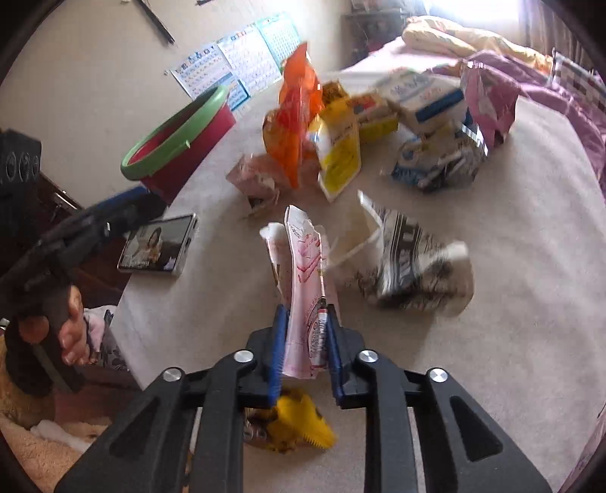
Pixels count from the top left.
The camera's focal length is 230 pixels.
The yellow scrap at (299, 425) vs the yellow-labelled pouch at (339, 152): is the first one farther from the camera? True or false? false
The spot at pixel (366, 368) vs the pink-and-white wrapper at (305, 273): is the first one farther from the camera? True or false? false
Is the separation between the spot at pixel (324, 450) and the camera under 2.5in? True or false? false
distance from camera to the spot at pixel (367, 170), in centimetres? Somewhere near 19.1cm.
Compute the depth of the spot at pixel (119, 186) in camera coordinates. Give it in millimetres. Somewhere near 1131mm.
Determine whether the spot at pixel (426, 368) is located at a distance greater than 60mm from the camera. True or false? true
